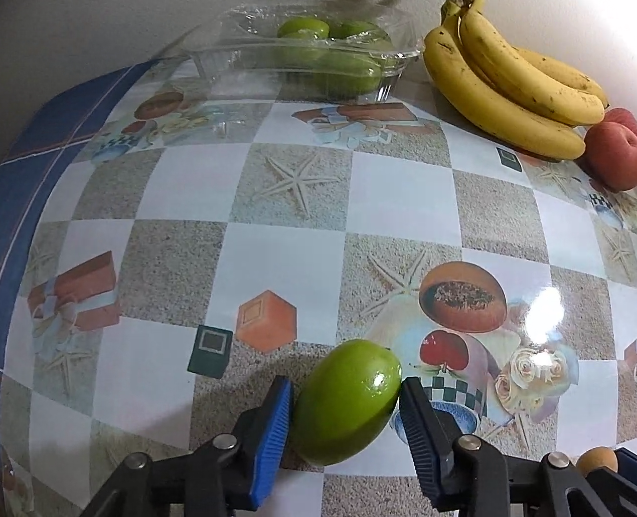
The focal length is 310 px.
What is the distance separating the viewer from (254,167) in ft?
0.63

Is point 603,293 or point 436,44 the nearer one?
point 603,293

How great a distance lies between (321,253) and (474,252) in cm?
8.9

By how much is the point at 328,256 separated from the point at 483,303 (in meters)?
0.09

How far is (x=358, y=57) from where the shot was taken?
0.20 metres

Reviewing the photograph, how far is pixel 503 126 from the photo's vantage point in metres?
0.20

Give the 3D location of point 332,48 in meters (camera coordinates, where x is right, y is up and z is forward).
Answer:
(0.007, 0.156, 0.188)

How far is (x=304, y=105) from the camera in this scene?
225mm

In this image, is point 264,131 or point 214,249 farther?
point 264,131

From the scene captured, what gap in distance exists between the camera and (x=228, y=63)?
21.3 centimetres

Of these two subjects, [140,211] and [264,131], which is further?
[264,131]

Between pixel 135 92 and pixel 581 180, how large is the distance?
457mm

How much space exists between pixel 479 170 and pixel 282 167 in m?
0.14

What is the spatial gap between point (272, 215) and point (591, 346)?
223mm

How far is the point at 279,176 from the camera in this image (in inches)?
7.36

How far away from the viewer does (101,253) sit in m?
0.17

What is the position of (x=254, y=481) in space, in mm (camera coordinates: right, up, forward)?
(-17, -55, 61)

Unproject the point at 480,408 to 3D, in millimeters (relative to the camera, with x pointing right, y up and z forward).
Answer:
(82, -74, 127)

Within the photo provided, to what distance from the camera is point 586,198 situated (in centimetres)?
19.2

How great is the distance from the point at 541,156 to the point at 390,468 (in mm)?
274

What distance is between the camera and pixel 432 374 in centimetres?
13.5
